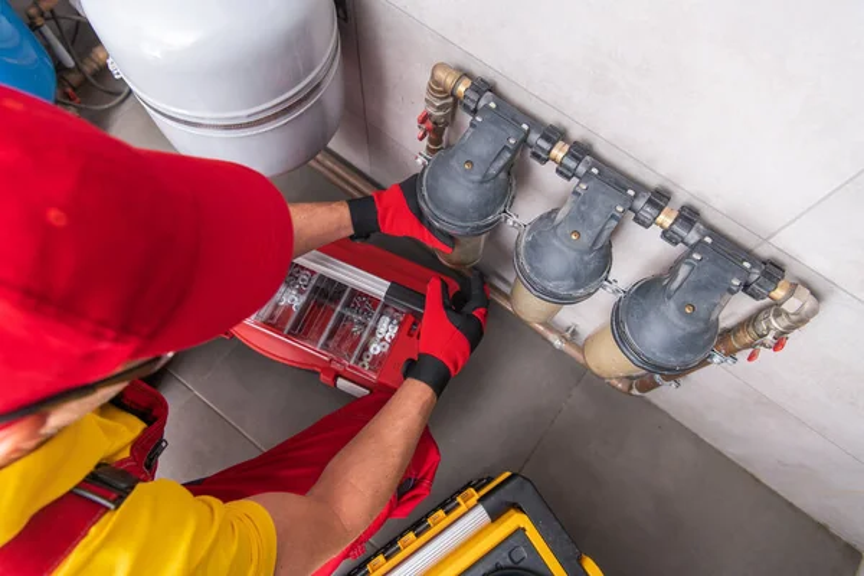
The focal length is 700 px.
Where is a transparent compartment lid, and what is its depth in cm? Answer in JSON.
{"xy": [333, 317], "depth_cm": 127.9}
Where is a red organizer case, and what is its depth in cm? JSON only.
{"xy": [336, 359], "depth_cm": 125.7}
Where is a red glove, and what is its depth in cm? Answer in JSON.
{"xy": [448, 331], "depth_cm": 115.5}
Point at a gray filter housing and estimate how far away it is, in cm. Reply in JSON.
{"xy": [573, 238], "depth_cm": 91.6}
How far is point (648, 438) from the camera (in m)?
1.40
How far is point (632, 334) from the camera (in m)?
0.92
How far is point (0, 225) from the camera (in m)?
0.55
